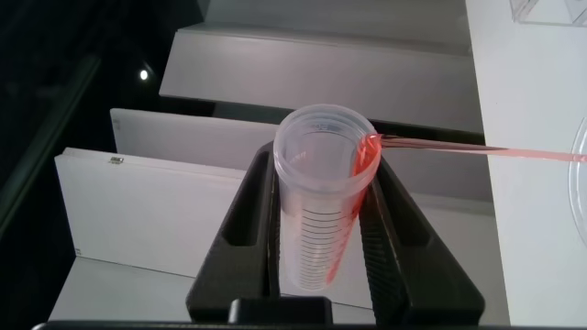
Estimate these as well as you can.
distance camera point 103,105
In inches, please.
100 inches

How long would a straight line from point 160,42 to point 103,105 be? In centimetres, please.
80 centimetres

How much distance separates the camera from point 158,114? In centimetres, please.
122 centimetres

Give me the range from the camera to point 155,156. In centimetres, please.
127 centimetres

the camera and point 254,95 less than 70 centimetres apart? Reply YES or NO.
NO

